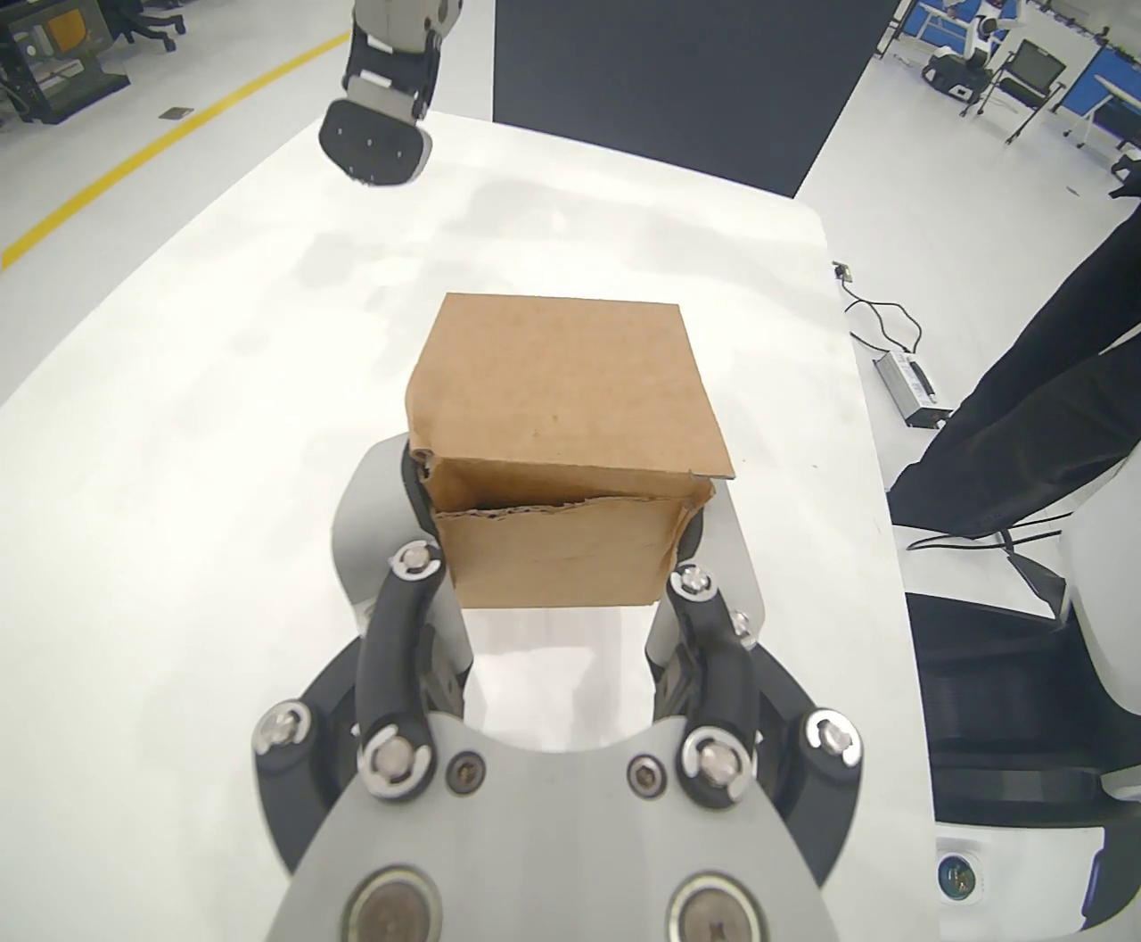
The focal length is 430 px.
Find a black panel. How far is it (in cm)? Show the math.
Pixel: (660, 80)
Edge pixels: (493, 99), (849, 99)
Size in pixels = 849 - 493 = 356 px
Real size: about 75.1 cm
Distance from the camera = focal length * real size / size in pixels = 430 * 75.1 / 356 = 90.7 cm
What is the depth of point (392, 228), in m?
0.374
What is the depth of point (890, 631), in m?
0.235
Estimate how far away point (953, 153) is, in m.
2.955
